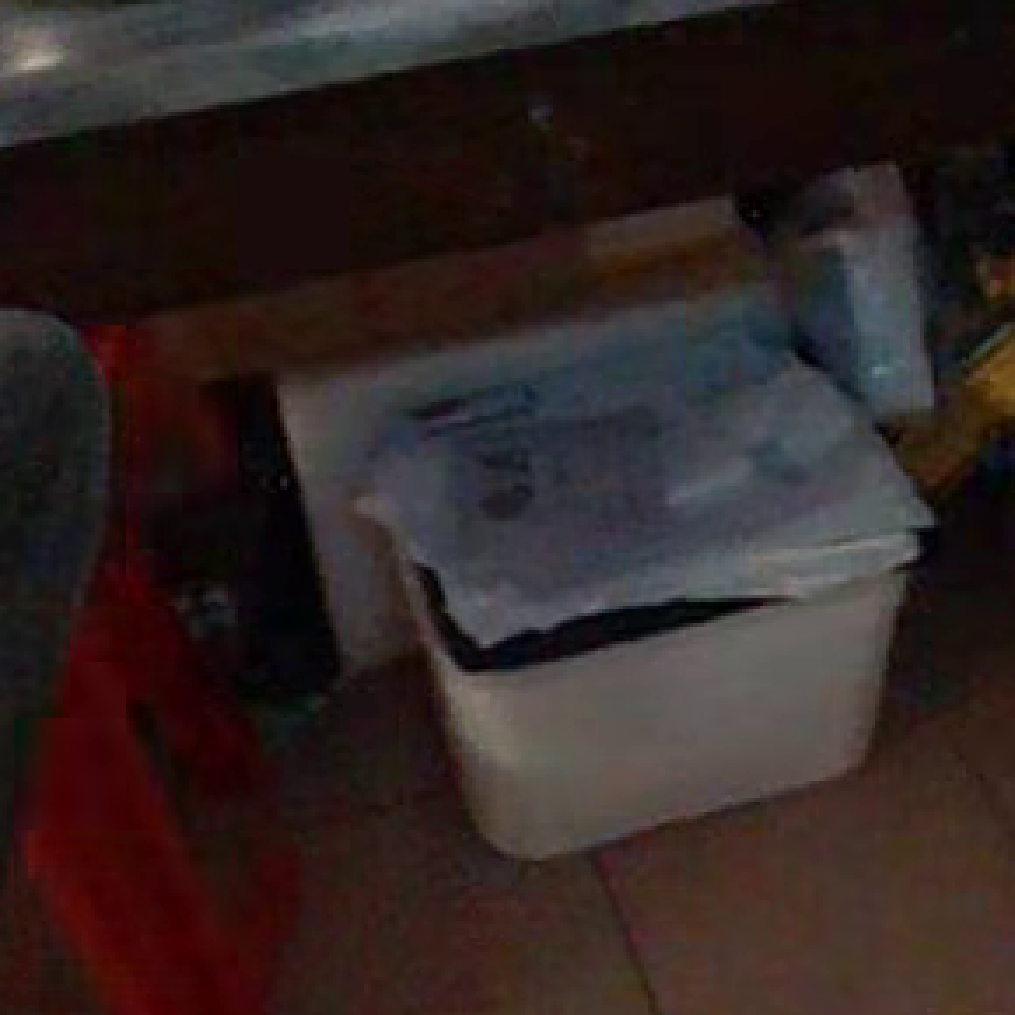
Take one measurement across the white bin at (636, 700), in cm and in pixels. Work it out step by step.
Real span ≈ 30.5 cm
Endpoints: (444, 712), (880, 687)
Span in pixels = sqrt((880 - 444)^2 + (712 - 687)^2) = 437 px
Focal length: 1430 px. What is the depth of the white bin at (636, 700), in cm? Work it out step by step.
Distance = focal length * real span / span in pixels = 1430 * 30.5 / 437 = 99.8 cm
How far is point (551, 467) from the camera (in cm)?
95.5
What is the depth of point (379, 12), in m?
0.397
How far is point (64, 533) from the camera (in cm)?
9.0
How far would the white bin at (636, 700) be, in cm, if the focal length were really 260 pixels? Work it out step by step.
Distance = focal length * real span / span in pixels = 260 * 30.5 / 437 = 18.1 cm
